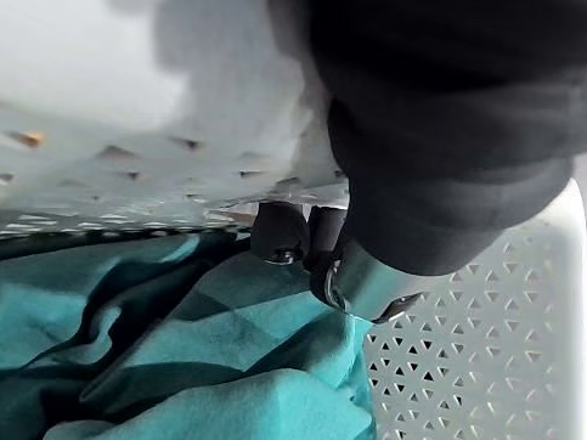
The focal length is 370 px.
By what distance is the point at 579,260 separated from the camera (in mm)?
164

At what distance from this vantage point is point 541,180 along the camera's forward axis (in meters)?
0.061

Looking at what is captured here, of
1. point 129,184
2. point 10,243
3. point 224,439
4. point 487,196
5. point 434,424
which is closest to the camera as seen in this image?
point 487,196

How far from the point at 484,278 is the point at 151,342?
0.156m

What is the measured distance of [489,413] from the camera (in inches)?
7.34

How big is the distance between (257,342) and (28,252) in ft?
0.339

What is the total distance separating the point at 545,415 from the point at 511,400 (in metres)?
0.015

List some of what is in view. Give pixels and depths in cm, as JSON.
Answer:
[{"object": "teal garment", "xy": [144, 378], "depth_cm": 13.5}]

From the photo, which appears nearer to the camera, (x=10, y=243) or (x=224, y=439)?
(x=224, y=439)

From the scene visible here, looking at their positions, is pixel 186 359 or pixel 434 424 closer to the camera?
pixel 186 359

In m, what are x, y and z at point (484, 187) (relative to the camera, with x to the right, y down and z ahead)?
(0.032, -0.005, 0.060)

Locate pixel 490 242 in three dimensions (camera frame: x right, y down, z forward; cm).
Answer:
(4.1, 0.5, 7.5)

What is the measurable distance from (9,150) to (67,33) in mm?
30

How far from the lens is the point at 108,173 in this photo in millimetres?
74

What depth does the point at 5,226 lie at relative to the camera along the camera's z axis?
0.397ft

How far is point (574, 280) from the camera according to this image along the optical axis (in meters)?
0.166

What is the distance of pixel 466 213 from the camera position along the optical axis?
64 mm

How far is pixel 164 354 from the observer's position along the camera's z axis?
0.136 metres
